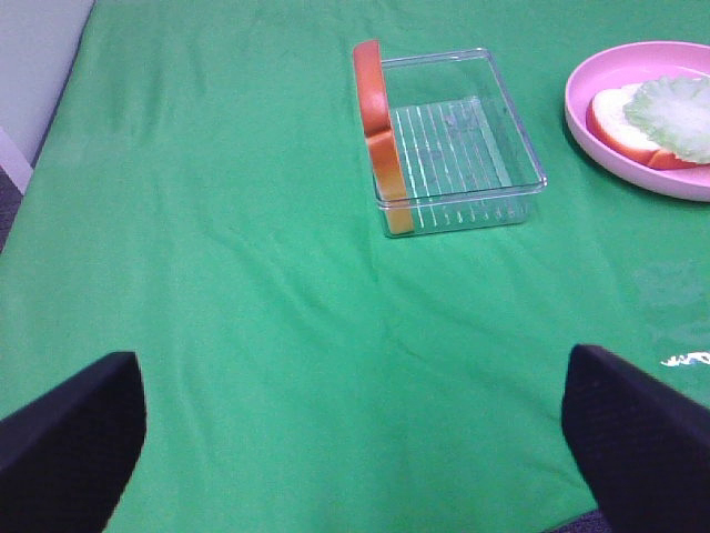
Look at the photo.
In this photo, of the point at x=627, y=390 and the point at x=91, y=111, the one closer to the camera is the point at x=627, y=390.
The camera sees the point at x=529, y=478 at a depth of 0.335 m.
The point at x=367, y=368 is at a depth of 0.387 m.
